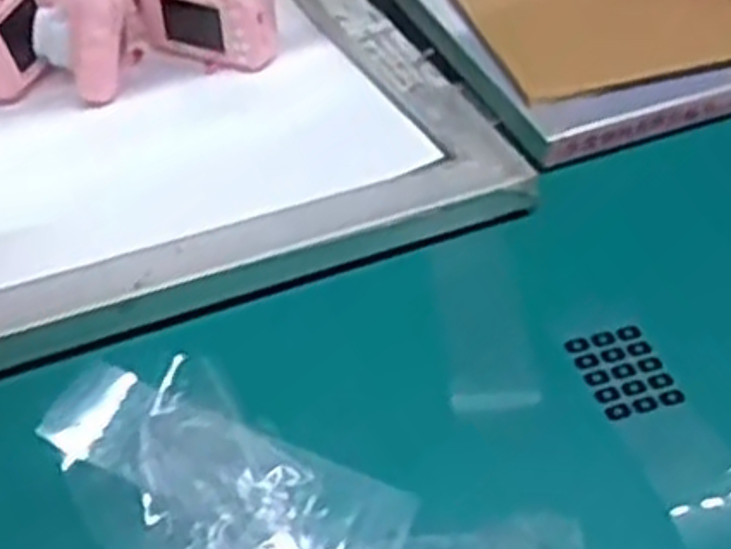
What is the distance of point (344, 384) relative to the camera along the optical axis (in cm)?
53.3

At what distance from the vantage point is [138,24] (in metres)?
0.70

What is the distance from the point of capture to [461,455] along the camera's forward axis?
0.48 meters

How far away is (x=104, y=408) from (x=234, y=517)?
0.215 feet

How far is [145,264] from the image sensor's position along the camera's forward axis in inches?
21.10

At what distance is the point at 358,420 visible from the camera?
520 mm

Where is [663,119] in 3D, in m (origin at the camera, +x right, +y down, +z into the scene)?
(0.174, -0.090, 0.651)

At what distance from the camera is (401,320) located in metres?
0.53

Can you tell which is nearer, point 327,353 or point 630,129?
point 327,353

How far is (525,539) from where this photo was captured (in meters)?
0.44

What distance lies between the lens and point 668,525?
448 millimetres

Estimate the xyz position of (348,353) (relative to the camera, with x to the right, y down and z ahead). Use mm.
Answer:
(-8, 37, 539)

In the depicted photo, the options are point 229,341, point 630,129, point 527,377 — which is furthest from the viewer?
point 630,129

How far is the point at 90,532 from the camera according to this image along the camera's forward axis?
43.8cm

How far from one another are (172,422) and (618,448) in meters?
0.19

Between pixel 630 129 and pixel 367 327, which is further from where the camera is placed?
pixel 630 129

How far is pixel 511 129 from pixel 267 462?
0.28 metres

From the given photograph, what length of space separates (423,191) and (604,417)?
0.15m

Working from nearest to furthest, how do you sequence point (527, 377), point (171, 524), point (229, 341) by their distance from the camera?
point (171, 524), point (527, 377), point (229, 341)

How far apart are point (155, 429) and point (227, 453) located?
0.03m

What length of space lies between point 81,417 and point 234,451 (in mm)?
60

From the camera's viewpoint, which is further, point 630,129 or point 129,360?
point 630,129

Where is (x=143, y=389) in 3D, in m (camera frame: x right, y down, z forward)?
(-0.089, 0.046, 0.464)
